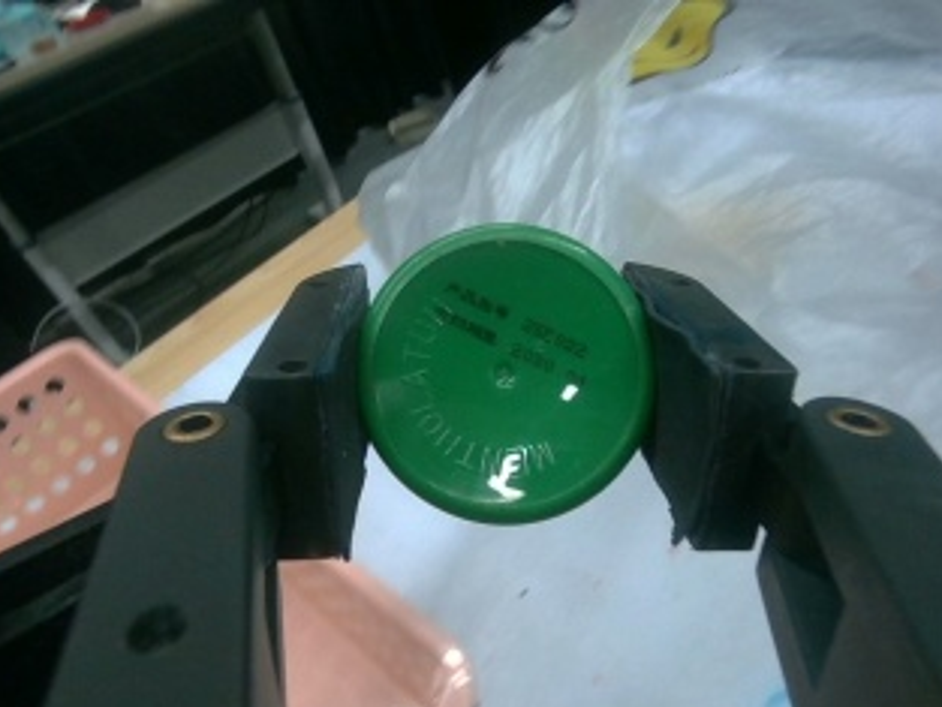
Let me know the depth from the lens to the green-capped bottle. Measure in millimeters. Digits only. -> 99
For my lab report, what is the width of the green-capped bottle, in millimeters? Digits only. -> 43
